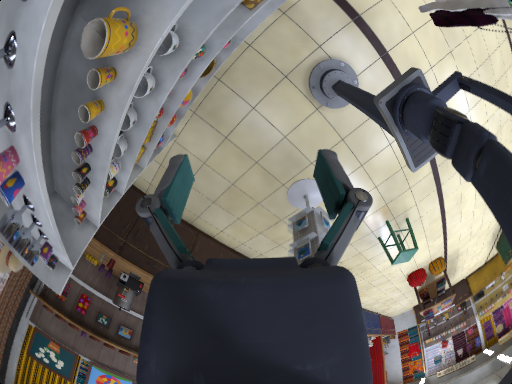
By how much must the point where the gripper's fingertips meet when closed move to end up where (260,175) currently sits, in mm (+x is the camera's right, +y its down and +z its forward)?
(42, -126, 1550)

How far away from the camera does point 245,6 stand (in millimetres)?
514

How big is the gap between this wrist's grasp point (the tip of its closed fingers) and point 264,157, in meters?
1.459

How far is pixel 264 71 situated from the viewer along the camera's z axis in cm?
113.1

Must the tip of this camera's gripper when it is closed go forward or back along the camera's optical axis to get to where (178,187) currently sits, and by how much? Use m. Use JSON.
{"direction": "back", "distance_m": 0.021}

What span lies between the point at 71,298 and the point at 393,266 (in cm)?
460.5

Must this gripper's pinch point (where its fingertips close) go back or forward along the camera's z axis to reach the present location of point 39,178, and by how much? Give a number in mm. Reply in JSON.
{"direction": "forward", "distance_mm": 28}

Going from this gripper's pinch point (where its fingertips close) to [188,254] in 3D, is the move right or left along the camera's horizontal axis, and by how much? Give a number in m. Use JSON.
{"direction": "left", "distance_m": 0.030}

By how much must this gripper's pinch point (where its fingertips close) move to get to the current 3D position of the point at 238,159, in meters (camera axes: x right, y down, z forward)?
(-0.145, -0.255, 1.466)

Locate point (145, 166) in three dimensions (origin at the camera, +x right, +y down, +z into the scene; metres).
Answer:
(-0.696, -0.161, 1.069)

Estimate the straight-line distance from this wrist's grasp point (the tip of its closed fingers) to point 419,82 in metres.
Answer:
0.465

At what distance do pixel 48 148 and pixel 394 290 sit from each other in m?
5.711

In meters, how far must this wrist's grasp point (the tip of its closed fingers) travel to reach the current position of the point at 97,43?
0.418

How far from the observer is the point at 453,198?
5.196 ft

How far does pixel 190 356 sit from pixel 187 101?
116.0cm

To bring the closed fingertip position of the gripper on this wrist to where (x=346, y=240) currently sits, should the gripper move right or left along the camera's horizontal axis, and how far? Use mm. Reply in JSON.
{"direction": "right", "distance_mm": 46}

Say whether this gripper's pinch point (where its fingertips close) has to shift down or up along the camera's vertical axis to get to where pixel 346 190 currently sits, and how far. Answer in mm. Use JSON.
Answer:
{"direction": "down", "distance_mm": 18}

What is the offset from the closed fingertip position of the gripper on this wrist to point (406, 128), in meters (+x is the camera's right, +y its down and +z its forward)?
(0.351, -0.128, 0.198)

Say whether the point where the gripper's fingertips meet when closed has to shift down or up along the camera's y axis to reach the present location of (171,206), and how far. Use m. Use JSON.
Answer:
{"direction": "down", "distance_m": 0.027}

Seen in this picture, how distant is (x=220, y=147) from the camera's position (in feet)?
5.055
